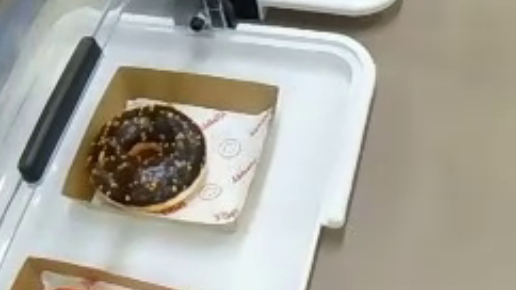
Planning a pinch grasp on the chocolate donut at 148,156: how wide is it?
Answer:
3.7 inches
